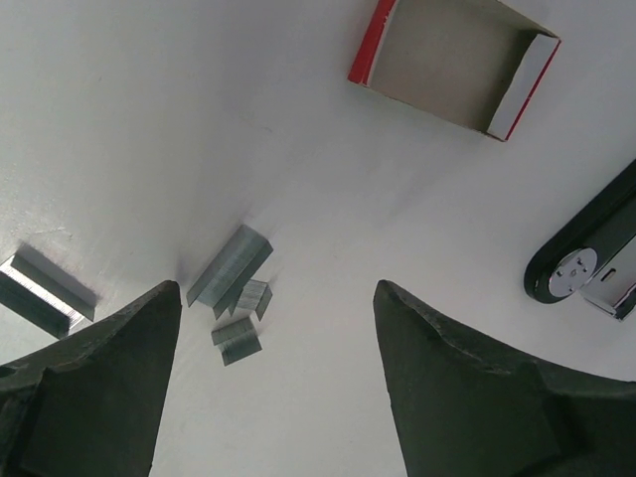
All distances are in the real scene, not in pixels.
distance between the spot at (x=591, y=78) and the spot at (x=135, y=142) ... 18 cm
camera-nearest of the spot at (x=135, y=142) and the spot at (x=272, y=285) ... the spot at (x=135, y=142)
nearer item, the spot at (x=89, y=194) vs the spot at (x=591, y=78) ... the spot at (x=89, y=194)
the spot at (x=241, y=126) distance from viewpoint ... 13 cm
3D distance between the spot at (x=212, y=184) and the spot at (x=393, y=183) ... 7 cm
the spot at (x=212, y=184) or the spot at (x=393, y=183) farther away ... the spot at (x=393, y=183)
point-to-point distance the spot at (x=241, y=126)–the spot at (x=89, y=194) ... 5 cm
